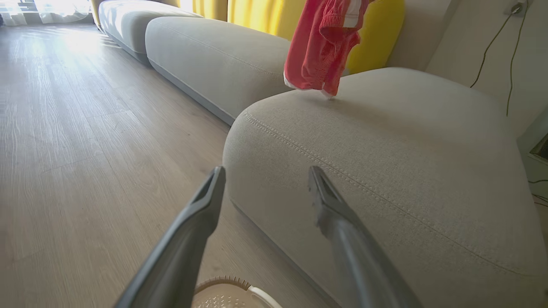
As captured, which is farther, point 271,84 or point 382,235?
point 271,84

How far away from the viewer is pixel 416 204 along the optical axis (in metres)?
0.29

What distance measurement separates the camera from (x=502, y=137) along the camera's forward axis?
460 millimetres

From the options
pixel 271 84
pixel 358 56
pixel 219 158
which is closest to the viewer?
pixel 271 84

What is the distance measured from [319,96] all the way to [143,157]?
672 mm

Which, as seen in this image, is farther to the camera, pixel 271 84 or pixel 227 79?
pixel 227 79

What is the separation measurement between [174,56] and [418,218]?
48.78 inches

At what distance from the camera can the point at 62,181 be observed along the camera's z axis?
0.63 meters

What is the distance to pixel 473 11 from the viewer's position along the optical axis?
39.87 inches

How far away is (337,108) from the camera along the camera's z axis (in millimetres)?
439

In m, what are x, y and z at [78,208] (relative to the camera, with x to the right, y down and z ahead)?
(-0.543, 0.170, 0.568)

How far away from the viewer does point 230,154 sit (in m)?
0.47

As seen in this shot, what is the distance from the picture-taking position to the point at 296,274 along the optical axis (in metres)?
0.52

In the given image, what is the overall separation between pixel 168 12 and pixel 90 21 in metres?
2.18

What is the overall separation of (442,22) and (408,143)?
1.09 m

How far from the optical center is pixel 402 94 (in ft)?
1.90

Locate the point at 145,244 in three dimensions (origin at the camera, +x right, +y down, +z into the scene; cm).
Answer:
(-31.8, 24.3, 51.8)

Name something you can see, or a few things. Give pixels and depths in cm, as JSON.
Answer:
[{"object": "yellow back cushion", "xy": [381, 34], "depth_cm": 100.6}, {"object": "red garment", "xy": [319, 47], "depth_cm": 37.5}]
